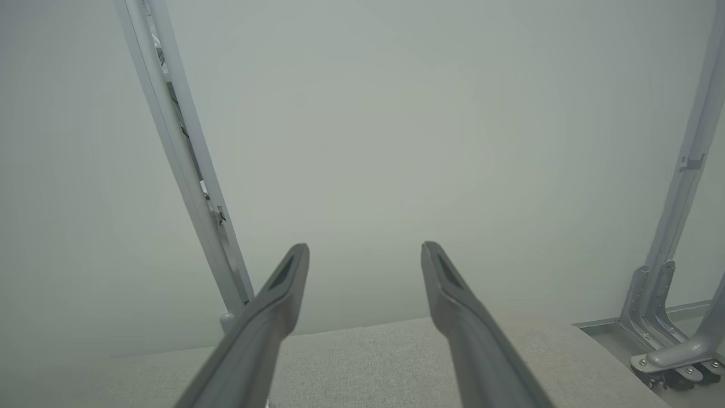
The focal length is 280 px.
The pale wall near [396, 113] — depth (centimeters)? 53.4
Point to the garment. not found
